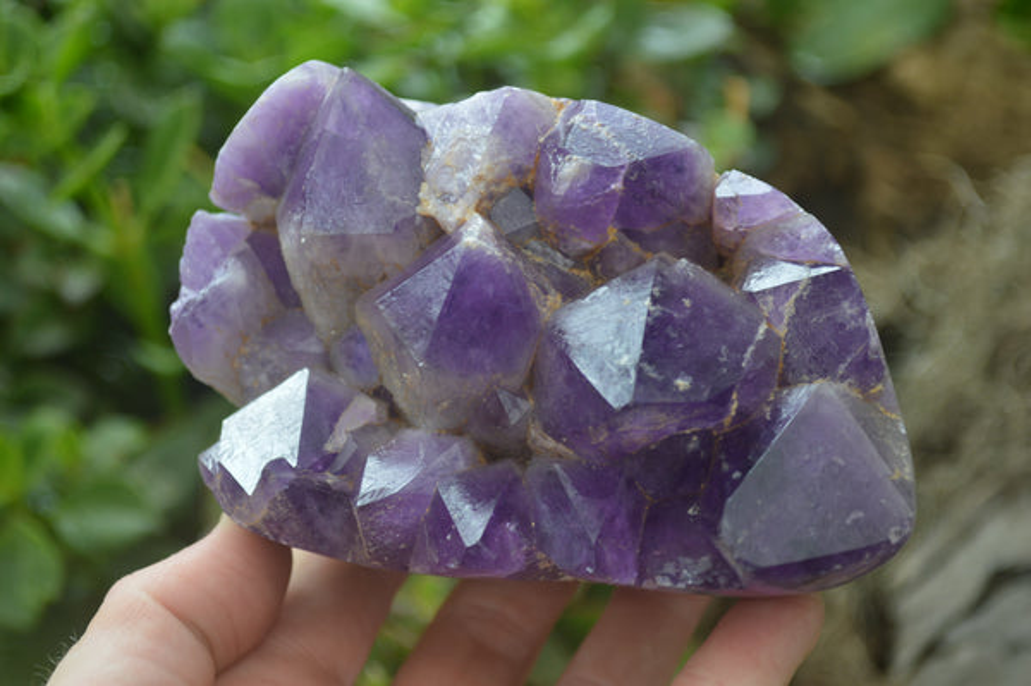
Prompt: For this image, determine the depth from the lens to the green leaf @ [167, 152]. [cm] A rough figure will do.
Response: 38 cm from the camera.

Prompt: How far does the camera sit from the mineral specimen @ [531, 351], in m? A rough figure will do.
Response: Around 0.28 m.

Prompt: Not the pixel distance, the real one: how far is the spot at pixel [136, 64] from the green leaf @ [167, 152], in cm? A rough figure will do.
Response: Around 7 cm.

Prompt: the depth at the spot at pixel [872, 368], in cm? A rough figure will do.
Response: Depth: 28 cm.

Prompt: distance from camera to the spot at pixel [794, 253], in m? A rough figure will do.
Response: I'd say 0.28 m.

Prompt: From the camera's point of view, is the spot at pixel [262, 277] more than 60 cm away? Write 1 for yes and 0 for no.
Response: 0

